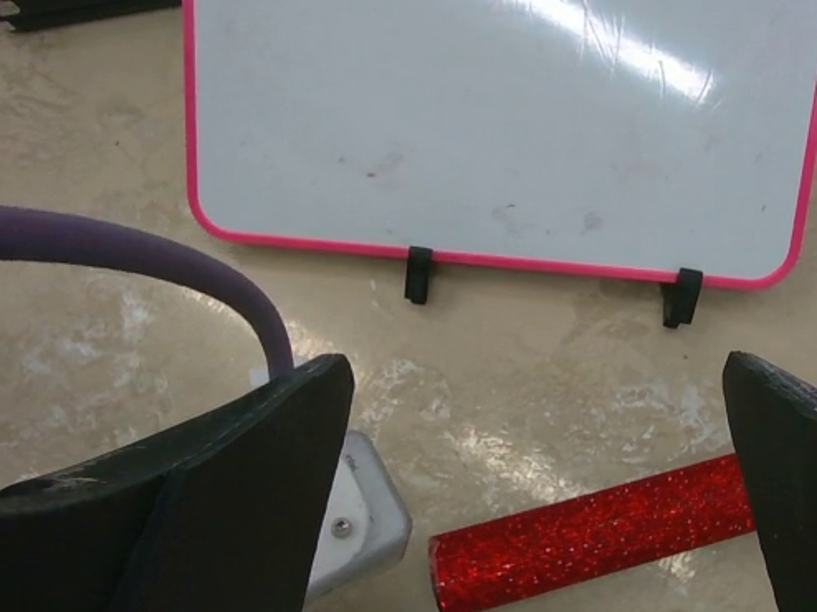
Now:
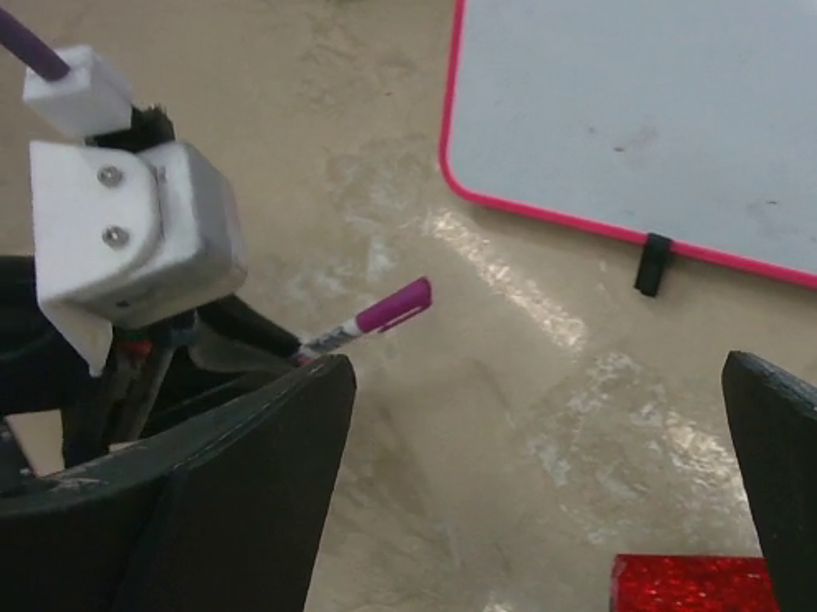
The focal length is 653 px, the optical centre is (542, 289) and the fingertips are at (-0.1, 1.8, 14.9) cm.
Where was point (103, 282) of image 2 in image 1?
out of view
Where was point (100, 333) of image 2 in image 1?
out of view
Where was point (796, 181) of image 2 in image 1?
[527, 184]
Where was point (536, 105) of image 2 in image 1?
[284, 141]
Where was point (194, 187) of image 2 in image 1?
out of view
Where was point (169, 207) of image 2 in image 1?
out of view
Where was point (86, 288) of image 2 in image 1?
out of view
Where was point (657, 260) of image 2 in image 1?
[422, 270]
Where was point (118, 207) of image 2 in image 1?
out of view
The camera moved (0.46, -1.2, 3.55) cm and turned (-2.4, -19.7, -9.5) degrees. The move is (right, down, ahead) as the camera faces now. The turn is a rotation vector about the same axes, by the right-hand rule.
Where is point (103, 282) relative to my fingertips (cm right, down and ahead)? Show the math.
Match in image 1: out of view, so can't triangulate
Depth by eye ≈ 17.6 cm
Right of the camera ≈ -12.0 cm
Down from the camera ≈ -0.2 cm
Offset = (right, down, depth) − fingertips = (-12.0, -0.2, 17.6) − (-0.1, 1.8, 14.9) = (-11.9, -2.0, 2.7) cm
Between the fingers? no
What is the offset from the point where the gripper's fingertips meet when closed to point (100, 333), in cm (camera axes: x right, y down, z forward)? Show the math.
Match in image 1: out of view, so can't triangulate
Depth by eye ≈ 19.2 cm
Right of the camera ≈ -13.2 cm
Down from the camera ≈ 1.3 cm
Offset = (right, down, depth) − fingertips = (-13.2, 1.3, 19.2) − (-0.1, 1.8, 14.9) = (-13.1, -0.5, 4.3) cm
Between the fingers? no
